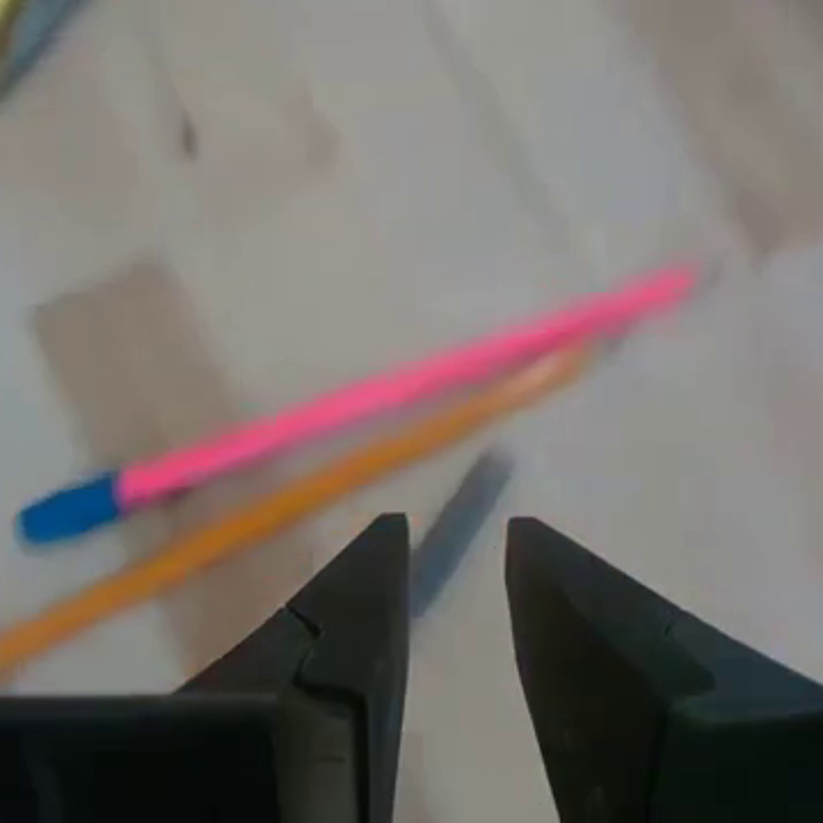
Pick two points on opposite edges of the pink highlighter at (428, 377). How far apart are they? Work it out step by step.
Physical size ~ 17.9 cm
Endpoints: (19, 531), (695, 277)
Size in the image = sqrt((695 - 19)**2 + (531 - 277)**2) = 722 px
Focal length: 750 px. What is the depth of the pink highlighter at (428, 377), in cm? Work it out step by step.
Depth = focal length * physical size / size in the image = 750 * 17.9 / 722 = 18.6 cm
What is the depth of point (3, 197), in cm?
18.9
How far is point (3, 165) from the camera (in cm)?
19.1
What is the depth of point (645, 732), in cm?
6.1
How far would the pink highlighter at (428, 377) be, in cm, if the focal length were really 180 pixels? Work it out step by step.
Depth = focal length * physical size / size in the image = 180 * 17.9 / 722 = 4.5 cm
